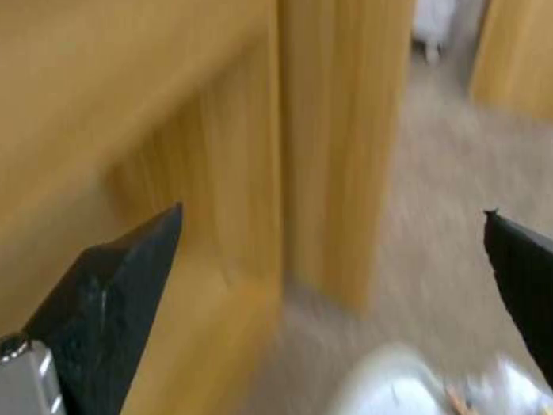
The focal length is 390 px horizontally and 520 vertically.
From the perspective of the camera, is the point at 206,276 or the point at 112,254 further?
the point at 206,276

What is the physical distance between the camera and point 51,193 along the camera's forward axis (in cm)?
24.4

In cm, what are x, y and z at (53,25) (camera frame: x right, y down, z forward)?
(-12.7, -7.8, 23.1)

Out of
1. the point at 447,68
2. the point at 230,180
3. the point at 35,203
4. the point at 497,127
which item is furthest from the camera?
the point at 447,68

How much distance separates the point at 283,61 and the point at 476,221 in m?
0.541

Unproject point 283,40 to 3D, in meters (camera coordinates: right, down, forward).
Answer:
(0.009, -0.158, 0.496)

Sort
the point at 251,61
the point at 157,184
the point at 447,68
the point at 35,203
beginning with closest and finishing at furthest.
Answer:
the point at 35,203 < the point at 251,61 < the point at 157,184 < the point at 447,68

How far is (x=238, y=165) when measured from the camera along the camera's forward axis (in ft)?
1.805

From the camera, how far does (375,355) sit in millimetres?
623

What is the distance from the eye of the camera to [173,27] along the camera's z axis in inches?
11.97

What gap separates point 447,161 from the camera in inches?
36.43

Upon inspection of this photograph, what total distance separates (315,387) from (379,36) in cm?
39.7

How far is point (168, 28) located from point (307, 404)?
44.9 centimetres

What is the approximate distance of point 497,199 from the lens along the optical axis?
838 mm

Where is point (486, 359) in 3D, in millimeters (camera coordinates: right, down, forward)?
(352, 191, 613)

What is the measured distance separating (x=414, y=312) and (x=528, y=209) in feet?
1.173

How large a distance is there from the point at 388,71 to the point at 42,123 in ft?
1.135

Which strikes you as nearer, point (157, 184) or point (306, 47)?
point (306, 47)

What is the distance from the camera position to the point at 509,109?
1.034 m

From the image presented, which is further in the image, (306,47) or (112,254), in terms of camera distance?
(306,47)

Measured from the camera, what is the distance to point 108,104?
0.268 meters

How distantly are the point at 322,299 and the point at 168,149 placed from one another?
1.074 feet

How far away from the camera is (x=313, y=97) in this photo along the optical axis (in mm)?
514
